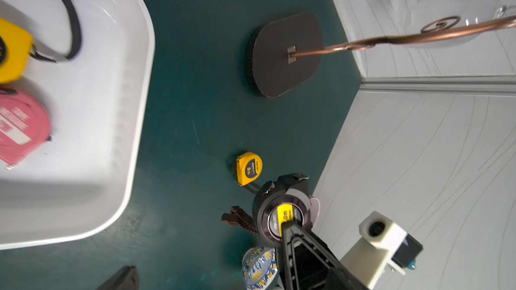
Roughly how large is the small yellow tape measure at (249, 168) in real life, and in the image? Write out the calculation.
Physical span ~ 5.8 cm
Edges: (249, 152), (249, 183)
Apparent span = 183 - 152 = 31 px
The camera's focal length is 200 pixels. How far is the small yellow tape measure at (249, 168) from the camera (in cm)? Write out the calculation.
Depth = focal length * physical span / apparent span = 200 * 5.8 / 31 = 37.4 cm
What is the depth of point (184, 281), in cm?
40.1
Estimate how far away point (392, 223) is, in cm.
20.3
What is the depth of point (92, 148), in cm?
24.5
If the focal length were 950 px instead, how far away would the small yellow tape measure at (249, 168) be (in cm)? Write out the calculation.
Depth = focal length * physical span / apparent span = 950 * 5.8 / 31 = 177.7 cm
